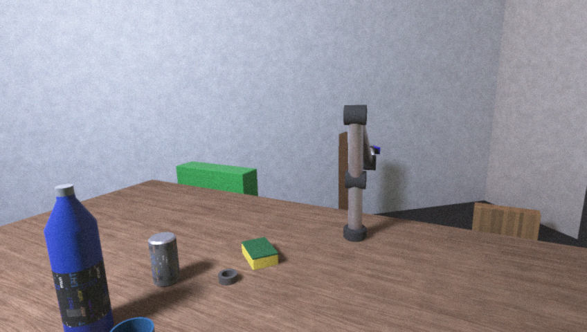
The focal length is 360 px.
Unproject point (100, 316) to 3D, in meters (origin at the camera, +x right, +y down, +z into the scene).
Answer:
(-0.384, 0.300, 0.716)

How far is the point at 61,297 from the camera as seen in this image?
683 millimetres

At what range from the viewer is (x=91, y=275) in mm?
691

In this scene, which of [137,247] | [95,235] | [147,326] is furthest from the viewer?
[137,247]

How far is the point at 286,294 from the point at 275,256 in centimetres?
14.6

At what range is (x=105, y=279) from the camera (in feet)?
2.40

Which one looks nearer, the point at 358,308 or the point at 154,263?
the point at 358,308

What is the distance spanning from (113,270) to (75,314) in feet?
0.99

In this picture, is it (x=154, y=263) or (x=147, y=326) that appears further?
(x=154, y=263)

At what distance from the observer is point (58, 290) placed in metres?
0.68

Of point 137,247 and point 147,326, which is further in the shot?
point 137,247

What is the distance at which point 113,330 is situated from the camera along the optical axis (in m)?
0.62

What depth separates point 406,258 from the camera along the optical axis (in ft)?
3.29

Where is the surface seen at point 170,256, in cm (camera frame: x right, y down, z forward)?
(-30.1, 22.3, 88.1)

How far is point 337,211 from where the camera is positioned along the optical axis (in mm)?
1370

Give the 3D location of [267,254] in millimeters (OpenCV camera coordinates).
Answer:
(-70, 240, 967)

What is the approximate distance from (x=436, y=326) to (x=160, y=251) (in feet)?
2.09

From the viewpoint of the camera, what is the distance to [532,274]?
0.91 meters

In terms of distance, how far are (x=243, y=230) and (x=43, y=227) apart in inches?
28.77

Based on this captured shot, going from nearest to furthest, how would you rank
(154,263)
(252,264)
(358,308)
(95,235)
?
(95,235) < (358,308) < (154,263) < (252,264)

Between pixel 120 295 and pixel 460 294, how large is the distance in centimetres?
80.5

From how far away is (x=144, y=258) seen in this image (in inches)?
41.04

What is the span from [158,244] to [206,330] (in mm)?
243
